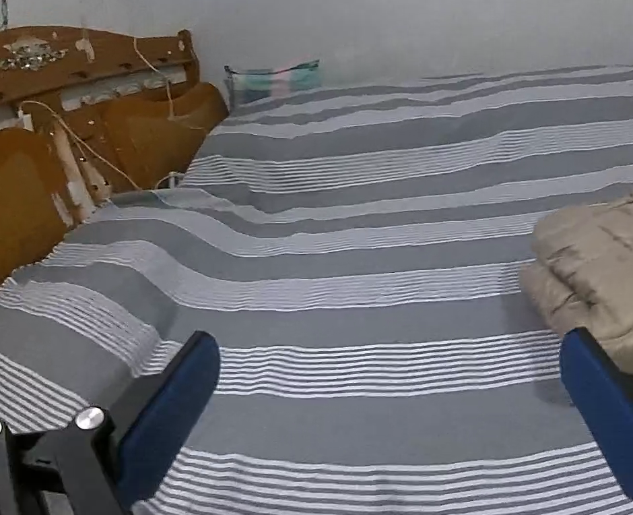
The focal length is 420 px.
Depth to the point at (631, 231), please. A rough figure will do. Write numbers in words. thirty-one centimetres
For the point at (90, 236) and the point at (403, 149), which is farther from the camera? the point at (403, 149)
From the camera, how far is the point at (596, 85)? A rough figure will do. Write numbers in words. ninety-two centimetres
